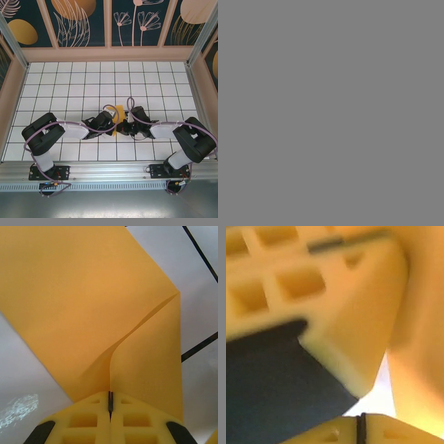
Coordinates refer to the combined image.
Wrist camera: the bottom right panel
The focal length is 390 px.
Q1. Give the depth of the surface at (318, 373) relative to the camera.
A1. 8.8 cm

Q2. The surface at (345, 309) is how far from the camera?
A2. 8.3 cm

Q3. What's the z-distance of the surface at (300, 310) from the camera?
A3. 8.2 cm

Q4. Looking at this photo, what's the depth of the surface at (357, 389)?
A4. 9.9 cm

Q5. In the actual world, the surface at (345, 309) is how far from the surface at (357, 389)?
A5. 2.5 cm

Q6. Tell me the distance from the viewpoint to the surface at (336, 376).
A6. 9.1 cm

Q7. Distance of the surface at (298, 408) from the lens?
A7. 9.5 cm

